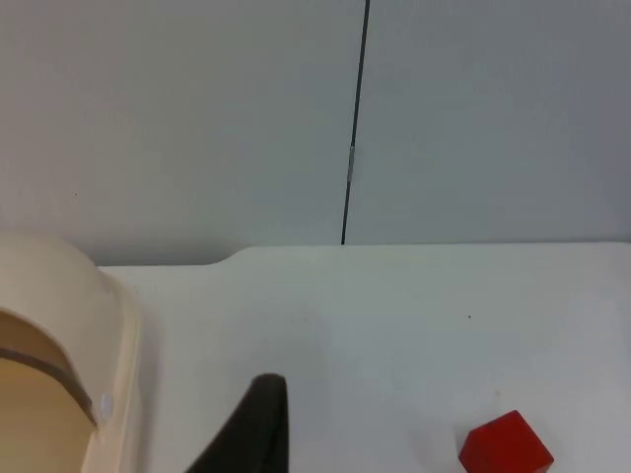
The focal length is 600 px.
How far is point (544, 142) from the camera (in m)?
0.613
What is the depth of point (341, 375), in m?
0.583
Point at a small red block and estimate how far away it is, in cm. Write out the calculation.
Position in the image: (505, 446)
Edge pixels: (464, 441), (541, 441)
Size in pixels = 541 - 464 = 77 px
Physical size: about 6.0 cm
Distance = focal length * physical size / size in pixels = 600 * 6.0 / 77 = 46.8 cm
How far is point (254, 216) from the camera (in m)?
0.670
